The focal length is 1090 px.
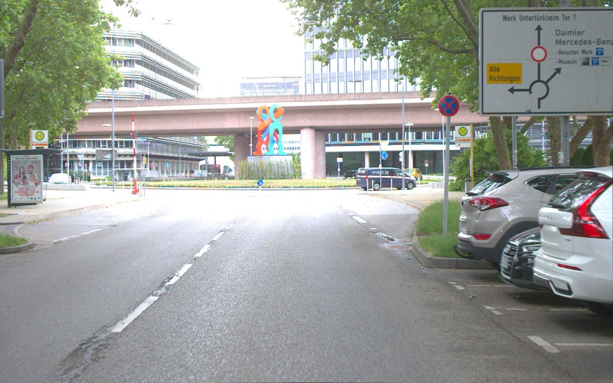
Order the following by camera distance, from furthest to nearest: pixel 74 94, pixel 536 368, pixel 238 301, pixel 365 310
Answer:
pixel 74 94, pixel 238 301, pixel 365 310, pixel 536 368

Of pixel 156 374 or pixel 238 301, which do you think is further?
pixel 238 301

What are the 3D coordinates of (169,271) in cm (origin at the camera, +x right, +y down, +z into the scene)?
(-211, 130, 1709)

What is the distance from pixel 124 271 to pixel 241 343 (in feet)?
24.9

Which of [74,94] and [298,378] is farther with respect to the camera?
[74,94]

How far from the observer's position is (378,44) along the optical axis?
42.4m

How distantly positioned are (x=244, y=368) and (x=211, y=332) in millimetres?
2080

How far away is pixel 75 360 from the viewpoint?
8.93 meters

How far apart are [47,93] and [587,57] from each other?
157 ft

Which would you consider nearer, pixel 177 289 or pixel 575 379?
pixel 575 379

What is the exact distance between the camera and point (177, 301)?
43.0ft

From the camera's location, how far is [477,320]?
11.5 m

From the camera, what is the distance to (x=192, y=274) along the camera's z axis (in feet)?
53.8

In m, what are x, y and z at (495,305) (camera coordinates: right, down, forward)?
(2.24, 1.37, 12.86)

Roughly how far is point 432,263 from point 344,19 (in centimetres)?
2462

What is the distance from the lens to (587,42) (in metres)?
19.3

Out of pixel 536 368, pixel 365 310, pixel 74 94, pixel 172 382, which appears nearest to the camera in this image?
pixel 172 382

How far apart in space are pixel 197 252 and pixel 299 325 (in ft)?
32.0

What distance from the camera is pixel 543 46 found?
19.3 m

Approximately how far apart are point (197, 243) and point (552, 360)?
15151 millimetres

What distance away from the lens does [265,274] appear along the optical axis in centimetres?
1649

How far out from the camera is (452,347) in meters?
9.74

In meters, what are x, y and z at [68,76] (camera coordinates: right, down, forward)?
(-13.64, -6.37, 63.24)
